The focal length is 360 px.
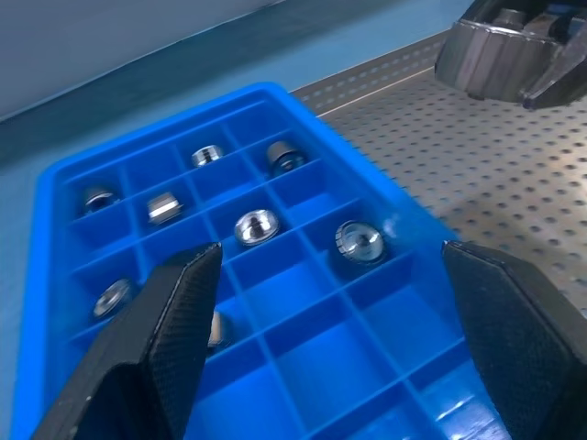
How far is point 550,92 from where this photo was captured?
11.1 cm

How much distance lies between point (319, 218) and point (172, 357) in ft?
0.610

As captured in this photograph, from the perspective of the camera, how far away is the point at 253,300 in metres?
0.247

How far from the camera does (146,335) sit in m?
0.063

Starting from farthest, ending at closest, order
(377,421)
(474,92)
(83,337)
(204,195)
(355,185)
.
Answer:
(204,195) > (355,185) > (83,337) > (377,421) > (474,92)

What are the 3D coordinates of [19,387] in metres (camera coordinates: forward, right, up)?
(0.178, -0.138, -0.084)

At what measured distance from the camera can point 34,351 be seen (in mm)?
189

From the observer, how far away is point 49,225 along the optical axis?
0.264 m

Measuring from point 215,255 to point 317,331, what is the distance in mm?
137

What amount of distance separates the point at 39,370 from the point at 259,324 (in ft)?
0.392

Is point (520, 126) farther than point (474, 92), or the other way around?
point (520, 126)

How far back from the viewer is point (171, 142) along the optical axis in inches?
13.55

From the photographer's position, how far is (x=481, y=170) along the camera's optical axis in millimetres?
303

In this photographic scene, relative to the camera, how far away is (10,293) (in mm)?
299

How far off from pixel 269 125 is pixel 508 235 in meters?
0.234

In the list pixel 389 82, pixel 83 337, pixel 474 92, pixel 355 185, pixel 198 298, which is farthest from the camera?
pixel 389 82

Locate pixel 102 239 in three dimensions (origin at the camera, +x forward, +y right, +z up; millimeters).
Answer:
(296, -159, -15)

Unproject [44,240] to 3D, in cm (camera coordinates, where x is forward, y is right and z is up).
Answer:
(25.3, -17.7, -1.4)

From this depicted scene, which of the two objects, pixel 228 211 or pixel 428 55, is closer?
pixel 228 211

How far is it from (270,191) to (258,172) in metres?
0.033

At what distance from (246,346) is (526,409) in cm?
15.2

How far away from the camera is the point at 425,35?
504 mm

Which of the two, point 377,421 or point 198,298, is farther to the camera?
point 377,421
